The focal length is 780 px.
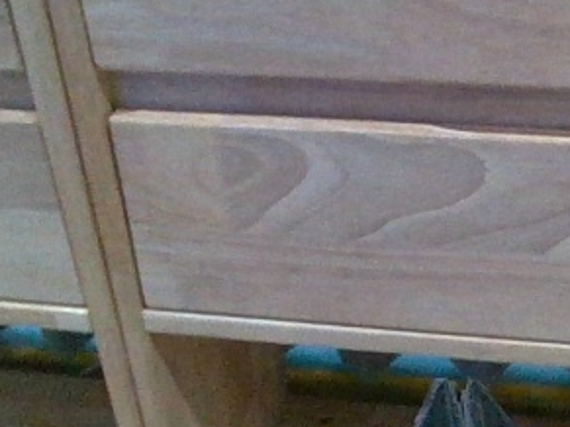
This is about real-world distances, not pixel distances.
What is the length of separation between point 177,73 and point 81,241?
128mm

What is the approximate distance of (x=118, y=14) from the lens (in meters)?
0.411

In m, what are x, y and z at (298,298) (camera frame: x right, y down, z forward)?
(0.009, 0.052, 0.478)

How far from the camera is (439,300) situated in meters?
0.453

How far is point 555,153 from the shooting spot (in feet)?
1.274

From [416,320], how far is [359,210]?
0.266ft

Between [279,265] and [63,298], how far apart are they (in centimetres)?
15.1

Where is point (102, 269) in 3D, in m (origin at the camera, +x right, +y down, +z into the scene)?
(-0.110, 0.035, 0.497)

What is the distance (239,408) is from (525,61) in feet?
1.549

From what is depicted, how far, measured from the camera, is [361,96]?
0.409 meters

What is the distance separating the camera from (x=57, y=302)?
0.528 meters

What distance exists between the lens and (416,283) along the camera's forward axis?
451 millimetres

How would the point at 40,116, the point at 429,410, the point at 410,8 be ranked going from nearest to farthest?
the point at 429,410 < the point at 410,8 < the point at 40,116

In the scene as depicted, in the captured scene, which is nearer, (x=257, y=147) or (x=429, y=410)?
(x=429, y=410)

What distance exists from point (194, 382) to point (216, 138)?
0.839 ft

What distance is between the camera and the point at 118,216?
47.8 cm

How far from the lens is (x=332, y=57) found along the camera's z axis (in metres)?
0.392

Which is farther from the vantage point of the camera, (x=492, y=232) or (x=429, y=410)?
(x=492, y=232)

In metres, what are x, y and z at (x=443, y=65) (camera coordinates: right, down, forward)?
(0.078, -0.073, 0.379)

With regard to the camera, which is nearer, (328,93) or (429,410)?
(429,410)

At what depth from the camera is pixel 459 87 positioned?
0.388 m

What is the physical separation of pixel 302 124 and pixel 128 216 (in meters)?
0.126

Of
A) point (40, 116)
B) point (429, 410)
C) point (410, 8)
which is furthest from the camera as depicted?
point (40, 116)
